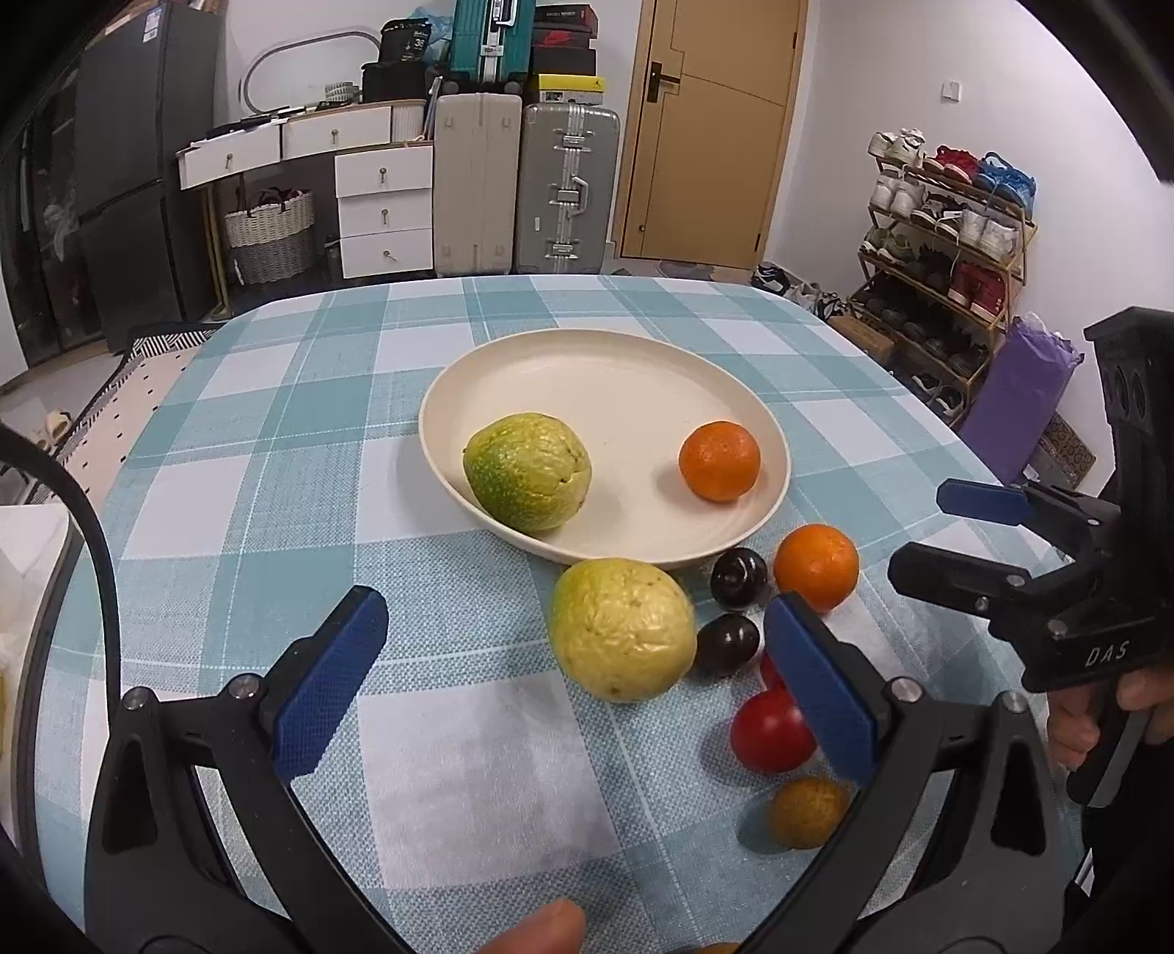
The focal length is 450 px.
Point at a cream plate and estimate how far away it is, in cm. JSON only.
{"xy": [632, 382], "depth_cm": 34.4}
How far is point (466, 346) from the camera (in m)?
0.385
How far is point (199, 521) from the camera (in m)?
0.206
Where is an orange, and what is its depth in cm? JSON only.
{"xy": [720, 461], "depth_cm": 24.0}
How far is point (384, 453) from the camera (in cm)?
26.9
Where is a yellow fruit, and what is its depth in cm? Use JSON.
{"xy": [624, 639], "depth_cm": 14.2}
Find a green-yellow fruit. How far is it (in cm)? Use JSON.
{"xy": [527, 470], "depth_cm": 19.8}
